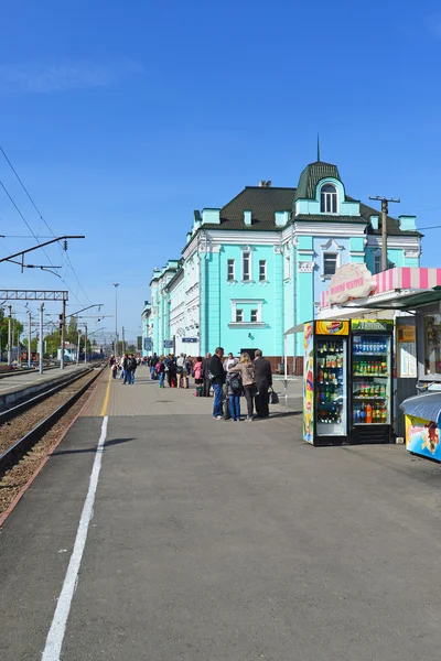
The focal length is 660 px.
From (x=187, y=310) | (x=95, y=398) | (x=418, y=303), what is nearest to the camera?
(x=418, y=303)

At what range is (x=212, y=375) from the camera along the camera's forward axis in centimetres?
1650

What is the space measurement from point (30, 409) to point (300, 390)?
1152 cm

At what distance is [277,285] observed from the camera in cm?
4772

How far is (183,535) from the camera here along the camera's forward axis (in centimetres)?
608

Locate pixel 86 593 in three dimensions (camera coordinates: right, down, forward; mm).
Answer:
(-934, 1833, 4629)

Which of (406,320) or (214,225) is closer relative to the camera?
(406,320)

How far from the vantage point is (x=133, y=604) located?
4418 mm

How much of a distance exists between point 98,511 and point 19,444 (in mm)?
5664

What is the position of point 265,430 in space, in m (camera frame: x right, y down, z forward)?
(0.96, 2.14, 14.22)

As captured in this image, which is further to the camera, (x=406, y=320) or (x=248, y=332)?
(x=248, y=332)

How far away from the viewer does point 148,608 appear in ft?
14.2

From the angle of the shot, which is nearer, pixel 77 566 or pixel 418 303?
pixel 77 566

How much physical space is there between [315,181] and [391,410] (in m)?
35.4

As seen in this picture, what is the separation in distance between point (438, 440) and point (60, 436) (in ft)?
26.2

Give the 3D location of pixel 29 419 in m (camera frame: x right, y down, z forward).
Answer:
(-5.73, 2.66, 19.89)

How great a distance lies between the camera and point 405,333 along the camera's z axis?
12102 millimetres

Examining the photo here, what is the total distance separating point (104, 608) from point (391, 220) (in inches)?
1932

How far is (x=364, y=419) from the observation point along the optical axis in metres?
12.2

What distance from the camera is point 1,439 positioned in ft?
49.4

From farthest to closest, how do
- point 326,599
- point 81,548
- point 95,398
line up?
1. point 95,398
2. point 81,548
3. point 326,599

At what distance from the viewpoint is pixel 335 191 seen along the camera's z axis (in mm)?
45750

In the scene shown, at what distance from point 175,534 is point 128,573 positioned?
111cm
